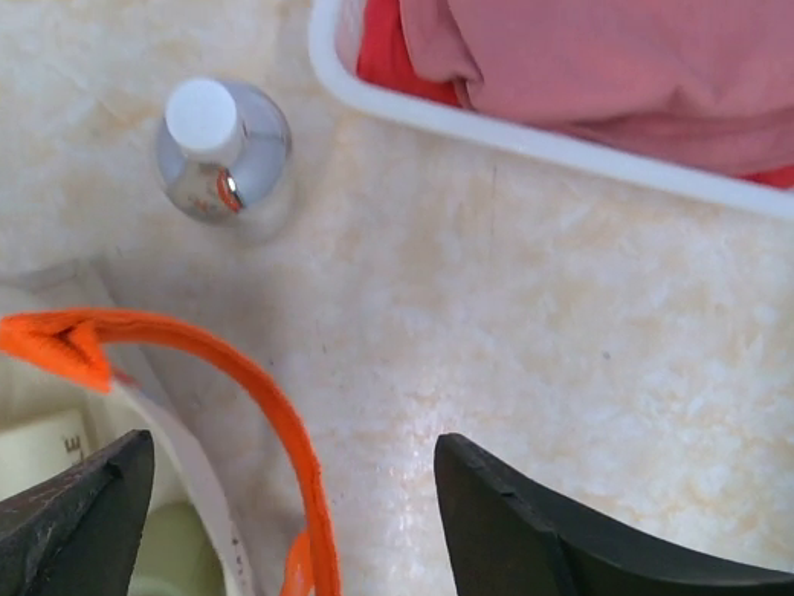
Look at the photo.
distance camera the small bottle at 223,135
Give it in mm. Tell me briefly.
249 mm, roughly.
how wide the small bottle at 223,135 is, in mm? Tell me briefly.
65 mm
